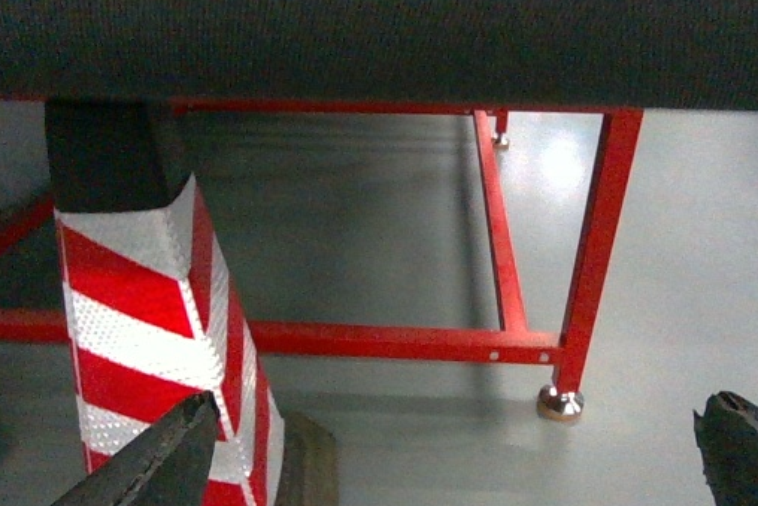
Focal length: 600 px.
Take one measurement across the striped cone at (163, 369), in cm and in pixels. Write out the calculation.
True span ≈ 20.0 cm
Endpoints: (78, 392), (253, 347)
Span in pixels = √((253 - 78)² + (392 - 347)²) = 181 px
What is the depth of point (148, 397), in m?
0.617
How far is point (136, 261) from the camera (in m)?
0.560
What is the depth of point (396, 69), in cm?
16.7
